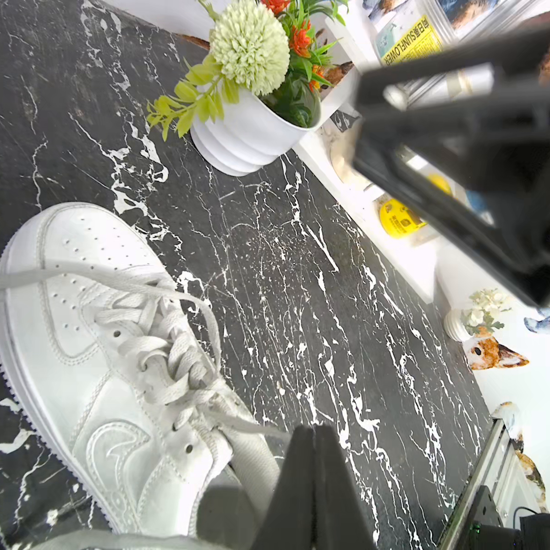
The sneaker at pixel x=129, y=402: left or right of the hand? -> Left.
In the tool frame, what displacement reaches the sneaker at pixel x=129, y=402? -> Left by 0.105 m, down by 0.052 m, forward by 0.060 m.
